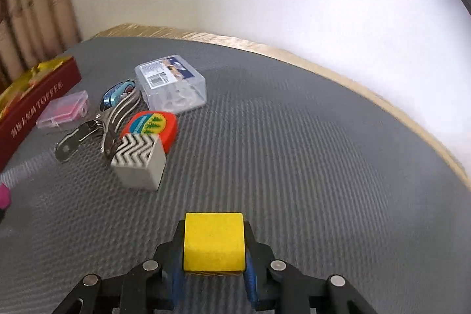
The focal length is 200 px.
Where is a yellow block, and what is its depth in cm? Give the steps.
Location: (214, 236)
Opposite edges: (184, 242), (244, 243)
Span in the image = √((244 − 184)² + (243 − 242)²) = 60 px
Real span ≈ 3.0 cm
Distance from the camera = focal length × real span ÷ span in the image = 200 × 3.0 ÷ 60 = 10.0 cm
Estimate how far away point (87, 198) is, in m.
0.151
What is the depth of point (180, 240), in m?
0.099
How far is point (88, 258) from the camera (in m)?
0.122
